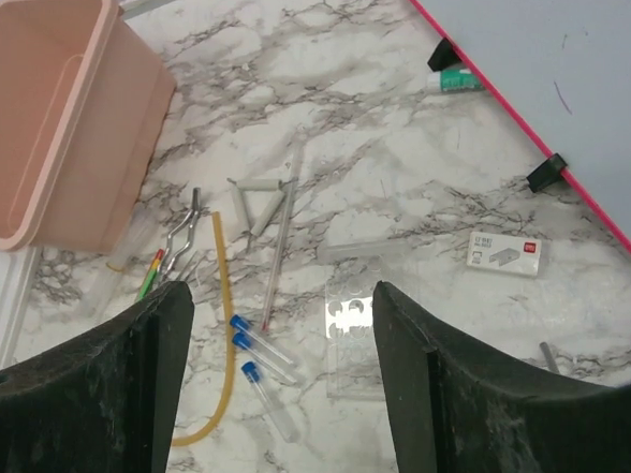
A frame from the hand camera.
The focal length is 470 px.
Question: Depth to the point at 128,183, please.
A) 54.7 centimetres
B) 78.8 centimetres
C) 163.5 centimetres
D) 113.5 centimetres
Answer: A)

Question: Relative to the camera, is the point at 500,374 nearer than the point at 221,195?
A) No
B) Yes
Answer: B)

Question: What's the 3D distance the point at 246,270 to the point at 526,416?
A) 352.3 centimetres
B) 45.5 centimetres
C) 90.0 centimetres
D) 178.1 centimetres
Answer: B)

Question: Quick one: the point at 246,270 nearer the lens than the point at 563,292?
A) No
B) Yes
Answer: A)

